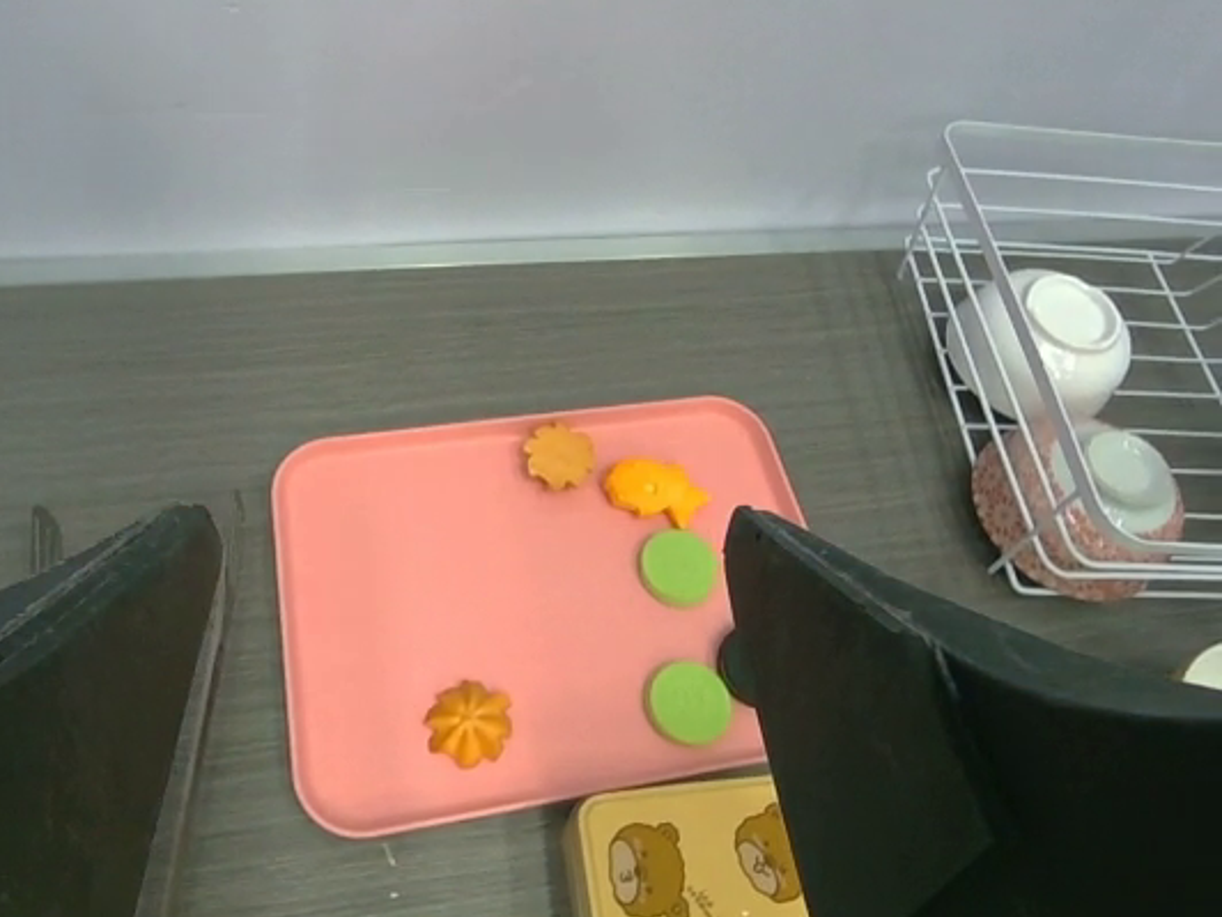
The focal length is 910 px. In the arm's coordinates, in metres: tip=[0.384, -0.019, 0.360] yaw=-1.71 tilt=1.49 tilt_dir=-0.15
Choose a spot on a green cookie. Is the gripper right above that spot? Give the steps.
Green cookie: pixel (687, 702)
Where the gripper would land: (416, 870)
Offset right in the picture ≈ 0.139 m
Offset up in the picture ≈ 0.079 m
Picture right, in the arm's axes = (cos(yaw), sin(yaw)) = (cos(-1.71), sin(-1.71)) = (-0.139, -0.990)
Picture up, in the arm's axes = (-sin(yaw), cos(yaw)) = (0.990, -0.139)
Move = offset right * picture right + offset up * picture up = 0.139 * (-0.139, -0.990) + 0.079 * (0.990, -0.139) = (0.059, -0.149) m
New position = tip + move = (0.384, -0.019) + (0.059, -0.149) = (0.443, -0.168) m
Distance to move = sqrt(0.059^2 + (-0.149)^2) = 0.160 m
Lined up (within 0.02 m)? 0.160 >= 0.02, so no
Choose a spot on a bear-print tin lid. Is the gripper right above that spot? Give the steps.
Bear-print tin lid: pixel (683, 874)
Where the gripper would land: (416, 870)
Offset right in the picture ≈ 0.114 m
Offset up in the picture ≈ -0.009 m
Picture right, in the arm's axes = (cos(yaw), sin(yaw)) = (cos(-1.71), sin(-1.71)) = (-0.139, -0.990)
Picture up, in the arm's axes = (-sin(yaw), cos(yaw)) = (0.990, -0.139)
Move = offset right * picture right + offset up * picture up = 0.114 * (-0.139, -0.990) + (-0.009) * (0.990, -0.139) = (-0.025, -0.112) m
New position = tip + move = (0.384, -0.019) + (-0.025, -0.112) = (0.359, -0.131) m
Distance to move = sqrt((-0.025)^2 + (-0.112)^2) = 0.115 m
Lined up (within 0.02 m)? 0.115 >= 0.02, so no
